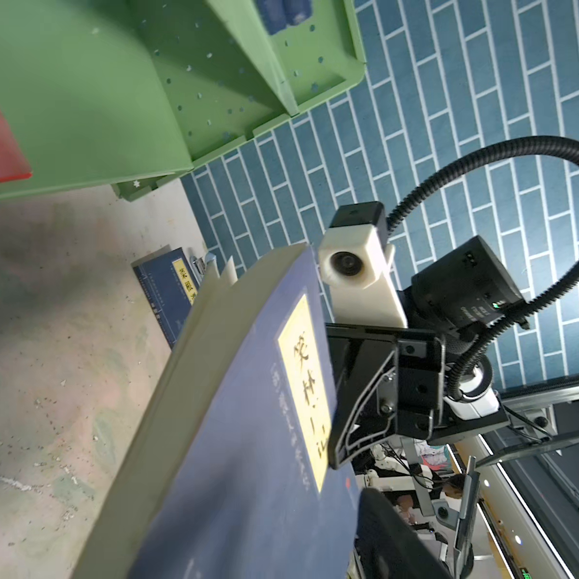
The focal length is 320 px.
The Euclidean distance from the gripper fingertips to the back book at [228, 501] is 12 mm.
